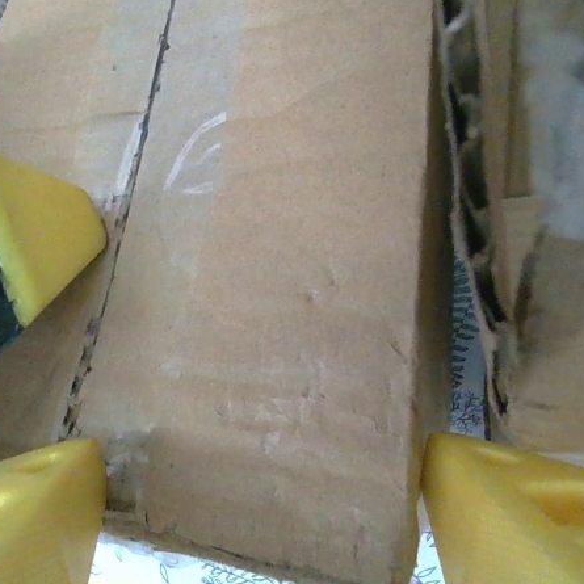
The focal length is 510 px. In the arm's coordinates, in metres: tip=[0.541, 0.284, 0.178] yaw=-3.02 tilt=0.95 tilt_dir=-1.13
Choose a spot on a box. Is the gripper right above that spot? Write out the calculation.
Box: at (252, 364)
Spot straight below the gripper: (264, 463)
Gap right in the picture ≈ 0.001 m
Gap up in the picture ≈ 0.016 m
Picture right, in the arm's axes = (cos(yaw), sin(yaw)) = (cos(-3.02), sin(-3.02)) = (-0.993, -0.121)
Picture up, in the arm's axes = (-sin(yaw), cos(yaw)) = (0.121, -0.993)
Move = gap right × picture right + gap up × picture up = 0.001 × (-0.993, -0.121) + 0.016 × (0.121, -0.993) = (0.001, -0.016) m
New position = tip + move = (0.541, 0.284) + (0.001, -0.016) = (0.542, 0.268) m
Distance to move = √(0.001² + (-0.016)²) = 0.016 m
Lined up (within 0.02 m)? 0.016 < 0.02, so yes
